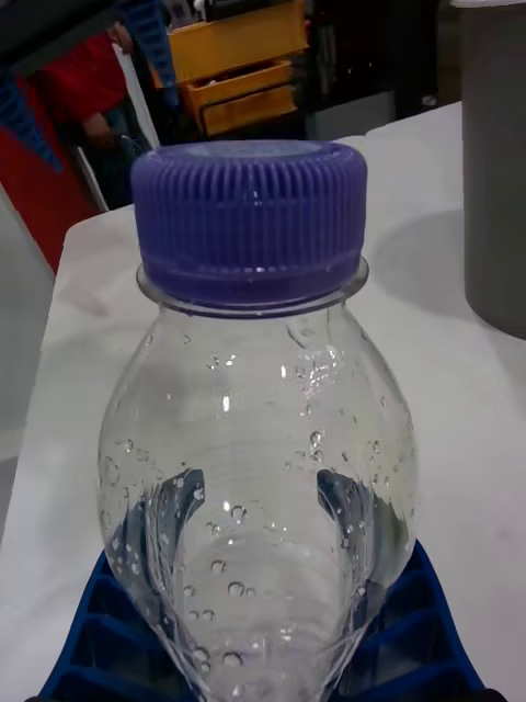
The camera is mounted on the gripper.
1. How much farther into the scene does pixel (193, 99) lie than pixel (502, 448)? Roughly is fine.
0.82 metres
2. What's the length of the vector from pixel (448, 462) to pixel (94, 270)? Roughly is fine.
0.53 metres
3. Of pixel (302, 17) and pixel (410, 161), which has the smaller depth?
Pixel (410, 161)
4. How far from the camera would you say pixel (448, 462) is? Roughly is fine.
0.28 metres
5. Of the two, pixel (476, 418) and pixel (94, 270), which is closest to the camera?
Pixel (476, 418)
